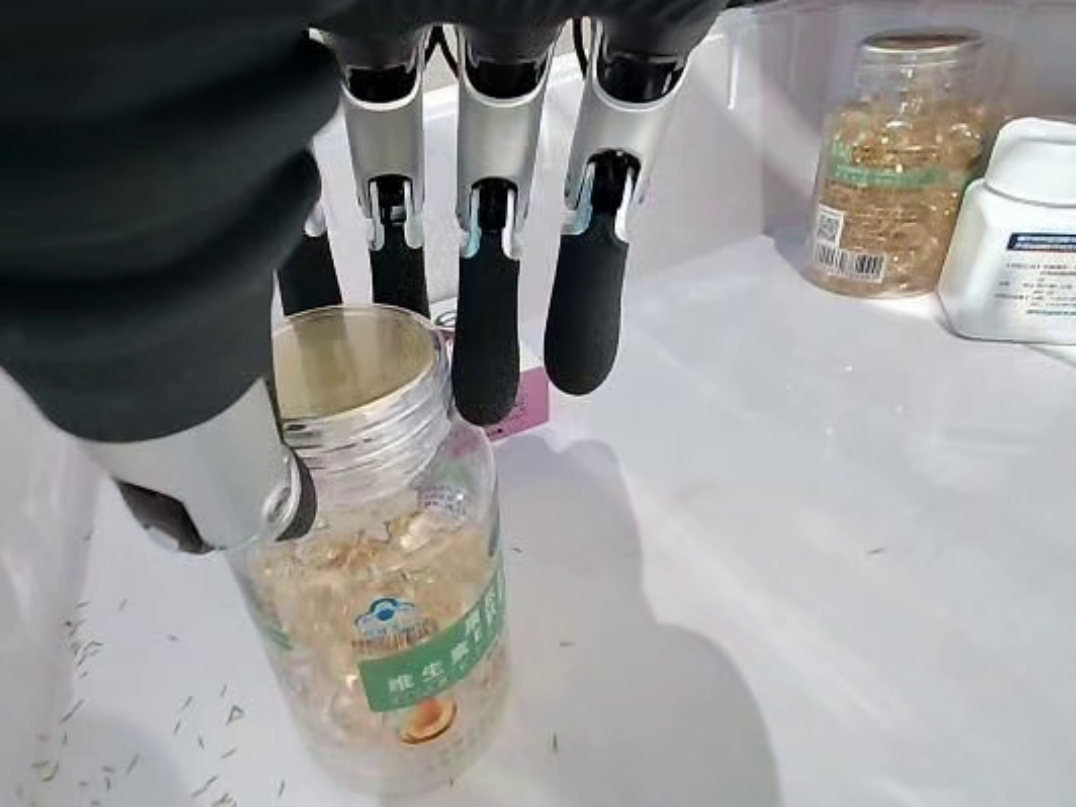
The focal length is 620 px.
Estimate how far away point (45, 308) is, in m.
0.043
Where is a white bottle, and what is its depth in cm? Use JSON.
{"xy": [1026, 270], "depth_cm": 19.7}
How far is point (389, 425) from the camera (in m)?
0.108
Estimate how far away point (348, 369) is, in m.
0.113
